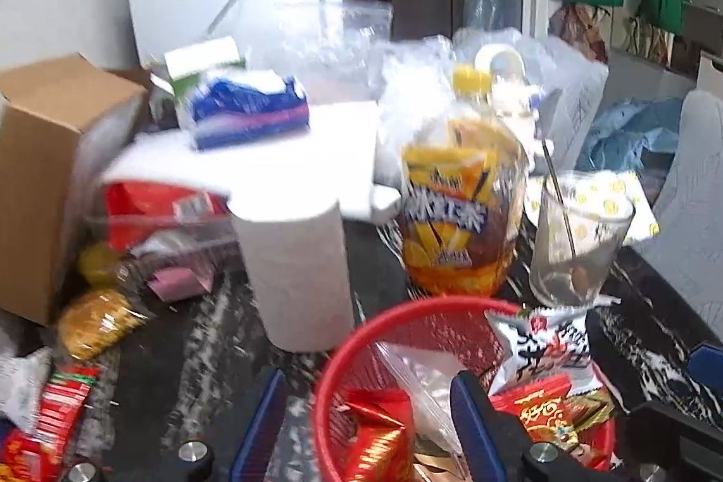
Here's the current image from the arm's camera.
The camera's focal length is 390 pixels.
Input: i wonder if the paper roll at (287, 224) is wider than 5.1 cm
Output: Yes.
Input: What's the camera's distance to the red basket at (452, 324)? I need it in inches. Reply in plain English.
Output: The camera sees the red basket at (452, 324) at a depth of 10.8 in.
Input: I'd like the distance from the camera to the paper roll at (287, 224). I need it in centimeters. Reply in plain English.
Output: Looking through the camera, the paper roll at (287, 224) is about 23.6 cm away.
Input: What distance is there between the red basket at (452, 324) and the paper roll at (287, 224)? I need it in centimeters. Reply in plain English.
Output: As the crow flies, the red basket at (452, 324) to the paper roll at (287, 224) is 13.5 cm.
